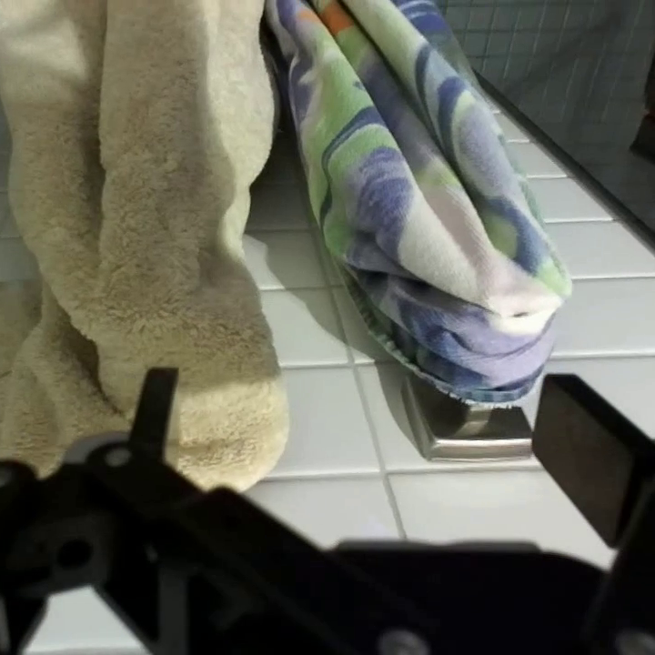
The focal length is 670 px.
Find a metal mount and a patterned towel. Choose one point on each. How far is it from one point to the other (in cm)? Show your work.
Metal mount: pixel (465, 431), depth ≈ 30.2 cm
Patterned towel: pixel (428, 173), depth ≈ 32.8 cm
Gap in the image plane ≈ 12.3 cm
Depth gap = 32.8 - 30.2 = 2.6 cm
Distance = √(gap in the image plane² + depth gap²) = √(12.3² + 2.6²) = 12.6 cm
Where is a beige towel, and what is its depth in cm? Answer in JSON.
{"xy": [173, 199], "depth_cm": 28.9}
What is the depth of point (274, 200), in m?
0.513
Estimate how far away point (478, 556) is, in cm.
9.5
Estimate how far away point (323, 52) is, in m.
0.437
